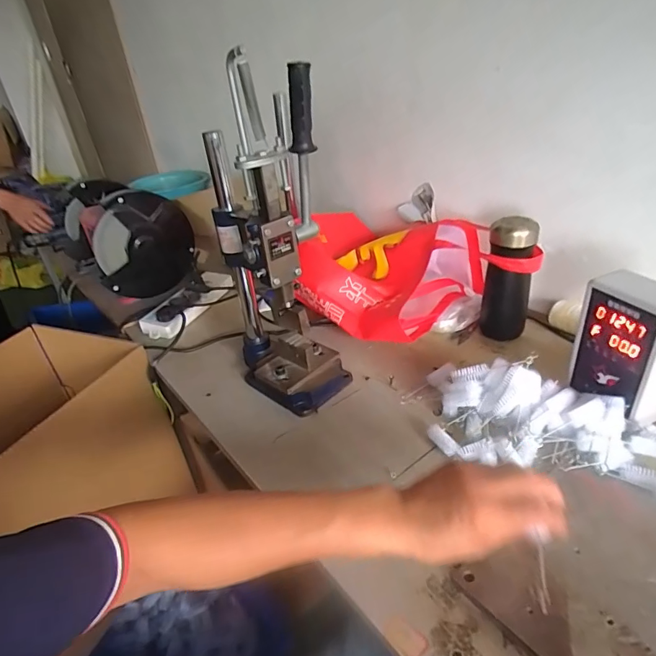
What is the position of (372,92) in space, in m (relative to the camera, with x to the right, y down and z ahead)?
(0.105, -0.561, 1.055)

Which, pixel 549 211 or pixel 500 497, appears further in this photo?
pixel 549 211

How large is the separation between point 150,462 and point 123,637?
489 millimetres

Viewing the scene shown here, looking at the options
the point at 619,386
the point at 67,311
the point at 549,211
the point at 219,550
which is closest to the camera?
the point at 219,550

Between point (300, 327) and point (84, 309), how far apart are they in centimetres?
172.5

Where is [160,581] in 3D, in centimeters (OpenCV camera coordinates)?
(-14.2, 21.6, 37.8)

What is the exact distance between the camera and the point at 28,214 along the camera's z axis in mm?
1433

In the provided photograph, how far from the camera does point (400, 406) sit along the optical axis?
2.175 ft

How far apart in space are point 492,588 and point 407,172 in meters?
1.081

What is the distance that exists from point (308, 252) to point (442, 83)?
542mm

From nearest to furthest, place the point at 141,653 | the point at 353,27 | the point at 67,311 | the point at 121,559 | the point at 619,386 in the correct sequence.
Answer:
the point at 121,559 → the point at 619,386 → the point at 353,27 → the point at 141,653 → the point at 67,311

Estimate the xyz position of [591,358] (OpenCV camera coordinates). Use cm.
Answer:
(35.4, 4.1, 59.7)

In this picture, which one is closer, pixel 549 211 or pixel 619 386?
pixel 619 386

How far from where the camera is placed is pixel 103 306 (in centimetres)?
112.1

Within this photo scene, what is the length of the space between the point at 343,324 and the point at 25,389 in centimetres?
73.8

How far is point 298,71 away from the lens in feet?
1.739

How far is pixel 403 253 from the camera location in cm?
83.4

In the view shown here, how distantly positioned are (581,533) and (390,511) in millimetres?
212

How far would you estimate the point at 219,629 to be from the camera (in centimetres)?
101.6

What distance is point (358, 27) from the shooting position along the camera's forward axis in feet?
2.867

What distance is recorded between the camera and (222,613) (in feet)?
3.359

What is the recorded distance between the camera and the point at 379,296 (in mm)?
836
